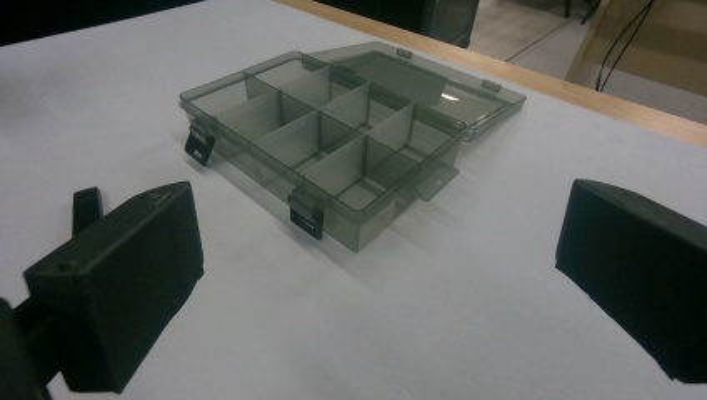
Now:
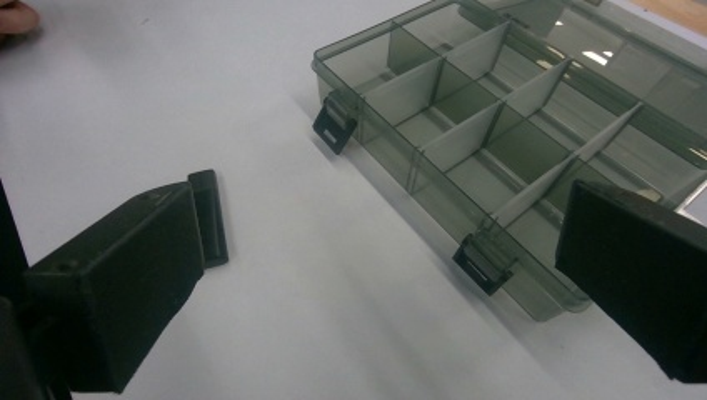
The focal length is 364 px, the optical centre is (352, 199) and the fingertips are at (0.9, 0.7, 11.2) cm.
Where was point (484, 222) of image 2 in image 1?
[298, 181]
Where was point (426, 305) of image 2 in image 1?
[270, 255]
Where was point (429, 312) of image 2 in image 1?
[272, 259]
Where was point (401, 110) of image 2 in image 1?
[254, 131]
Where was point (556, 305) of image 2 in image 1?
[355, 229]
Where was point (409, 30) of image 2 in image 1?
[259, 78]
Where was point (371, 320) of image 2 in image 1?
[226, 272]
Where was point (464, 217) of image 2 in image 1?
[287, 182]
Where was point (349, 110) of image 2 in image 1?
[207, 129]
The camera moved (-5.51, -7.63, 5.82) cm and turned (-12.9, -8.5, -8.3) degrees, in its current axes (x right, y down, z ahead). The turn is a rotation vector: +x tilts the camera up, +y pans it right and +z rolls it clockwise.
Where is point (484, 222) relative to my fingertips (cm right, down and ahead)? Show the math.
In image 1: (298, 181)
Lens distortion: small
Without the rotation = (298, 181) rotated by (12.9, 8.5, 8.3) degrees = (361, 93)
Parallax in y = 93 - 222 = -129 px
Pixels from centre = 93 - 199 = -106 px
Depth = (focal length * move down - pixels from centre * move ahead) / parallax = (364 * (-7.63) - (-106) * 5.82) / (-129) = (-2777.32 - (-616.92)) / (-129) = -2160.4 / (-129) = 16.7 cm
Right of the camera = (x - centre x) * depth / focal length = (484 - 352) * 16.7 / 364 = 6.1 cm
Down from the camera = (y - centre y) * depth / focal length = (222 - 199) * 16.7 / 364 = 1.1 cm
From the fingertips = (right, down, depth) - fingertips = (6.1, 1.1, 16.7) - (0.9, 0.7, 11.2) = (5.2, 0.4, 5.5) cm
Would the fingertips close on that exact spot? no
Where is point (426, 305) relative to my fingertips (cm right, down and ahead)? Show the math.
In image 1: (270, 255)
Lens distortion: small
Without the rotation = (270, 255) rotated by (12.9, 8.5, 8.3) degrees = (325, 164)
Parallax in y = 164 - 305 = -141 px
Pixels from centre = 164 - 199 = -35 px
Depth = (focal length * move down - pixels from centre * move ahead) / parallax = (364 * (-7.63) - (-35) * 5.82) / (-141) = (-2777.32 - (-203.7)) / (-141) = -2573.62 / (-141) = 18.3 cm
Right of the camera = (x - centre x) * depth / focal length = (426 - 352) * 18.3 / 364 = 3.7 cm
Down from the camera = (y - centre y) * depth / focal length = (305 - 199) * 18.3 / 364 = 5.3 cm
From the fingertips = (right, down, depth) - fingertips = (3.7, 5.3, 18.3) - (0.9, 0.7, 11.2) = (2.8, 4.6, 7.1) cm
Would the fingertips close on that exact spot? no
